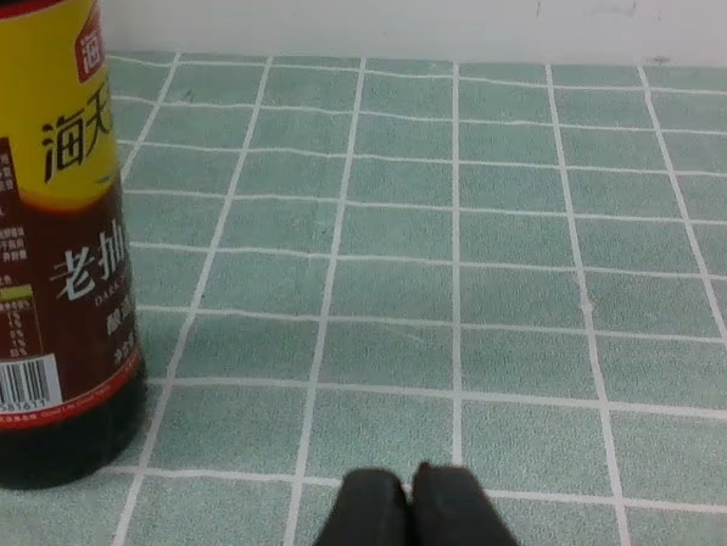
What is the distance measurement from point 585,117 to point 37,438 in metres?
0.324

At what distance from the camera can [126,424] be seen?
335 millimetres

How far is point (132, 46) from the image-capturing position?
593mm

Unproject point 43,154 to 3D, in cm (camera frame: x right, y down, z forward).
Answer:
(-7.7, -2.8, 26.5)

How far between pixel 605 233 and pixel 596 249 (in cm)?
1.3

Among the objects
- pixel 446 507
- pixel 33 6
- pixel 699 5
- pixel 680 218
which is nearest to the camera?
pixel 446 507

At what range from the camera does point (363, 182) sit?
48.2 cm

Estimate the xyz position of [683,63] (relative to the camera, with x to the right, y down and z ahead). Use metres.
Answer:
(0.171, -0.111, 0.587)

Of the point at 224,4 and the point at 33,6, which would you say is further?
the point at 224,4

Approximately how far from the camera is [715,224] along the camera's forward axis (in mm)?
457

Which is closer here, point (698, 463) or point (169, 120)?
point (698, 463)

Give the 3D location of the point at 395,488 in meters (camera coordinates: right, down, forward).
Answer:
(0.003, 0.021, 0.109)

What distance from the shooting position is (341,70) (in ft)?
1.884

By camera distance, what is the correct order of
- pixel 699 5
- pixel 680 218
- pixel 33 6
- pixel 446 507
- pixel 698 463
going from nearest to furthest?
pixel 446 507
pixel 33 6
pixel 698 463
pixel 680 218
pixel 699 5

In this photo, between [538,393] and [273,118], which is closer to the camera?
[538,393]

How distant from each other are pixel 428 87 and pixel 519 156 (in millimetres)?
80

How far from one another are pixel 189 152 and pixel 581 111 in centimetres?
19.2

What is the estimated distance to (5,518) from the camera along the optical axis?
0.321m

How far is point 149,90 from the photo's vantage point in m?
0.551

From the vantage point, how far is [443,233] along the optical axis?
17.66 inches

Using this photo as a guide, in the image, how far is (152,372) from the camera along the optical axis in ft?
1.230
